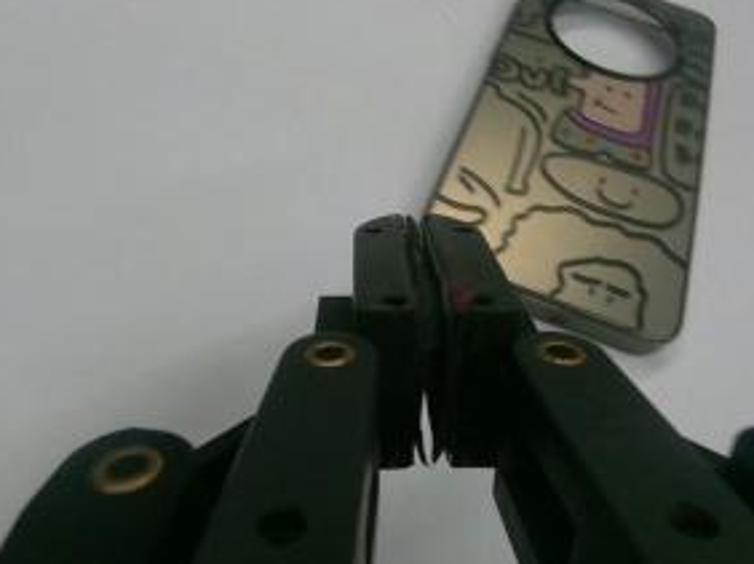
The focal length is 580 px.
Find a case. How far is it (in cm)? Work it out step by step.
Location: (594, 156)
Edges: (466, 115), (697, 192)
Apparent span = sqrt((697 - 466)**2 + (192 - 115)**2) = 243 px
Physical span ~ 7.8 cm
Distance = focal length * physical span / apparent span = 580 * 7.8 / 243 = 18.6 cm
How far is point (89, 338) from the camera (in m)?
0.15
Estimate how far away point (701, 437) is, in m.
0.16
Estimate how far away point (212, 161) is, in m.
0.18
